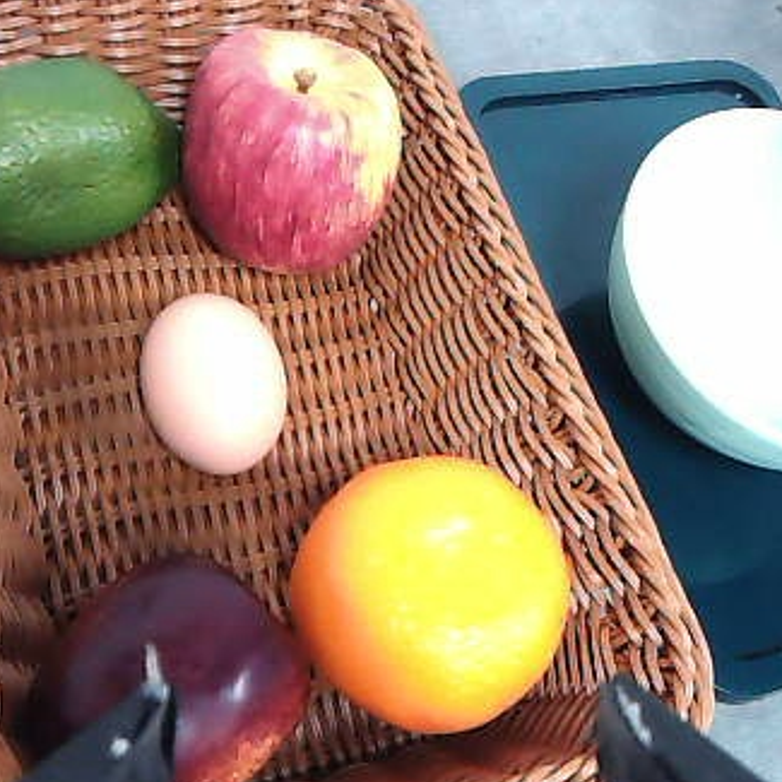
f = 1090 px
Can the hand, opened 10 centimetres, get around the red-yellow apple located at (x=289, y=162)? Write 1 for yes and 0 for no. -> 1
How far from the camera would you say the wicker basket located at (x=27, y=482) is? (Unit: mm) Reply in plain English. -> The camera sees the wicker basket located at (x=27, y=482) at a depth of 329 millimetres.
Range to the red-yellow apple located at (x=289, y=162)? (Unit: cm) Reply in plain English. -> The red-yellow apple located at (x=289, y=162) has a depth from the camera of 33.2 centimetres.
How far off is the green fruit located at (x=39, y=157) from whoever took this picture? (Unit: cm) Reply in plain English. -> The z-distance from the camera to the green fruit located at (x=39, y=157) is 32.6 centimetres.
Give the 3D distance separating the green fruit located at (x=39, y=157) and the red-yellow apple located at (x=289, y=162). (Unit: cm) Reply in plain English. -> The actual distance between the green fruit located at (x=39, y=157) and the red-yellow apple located at (x=289, y=162) is close to 7.4 centimetres.
